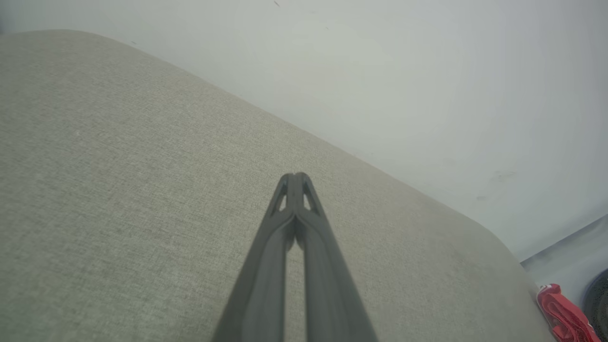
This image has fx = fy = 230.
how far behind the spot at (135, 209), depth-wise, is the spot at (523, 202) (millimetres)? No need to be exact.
approx. 614 millimetres

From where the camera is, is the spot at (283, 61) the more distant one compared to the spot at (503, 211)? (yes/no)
no

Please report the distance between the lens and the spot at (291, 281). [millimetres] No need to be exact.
approx. 201 millimetres

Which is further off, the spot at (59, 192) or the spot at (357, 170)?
the spot at (357, 170)

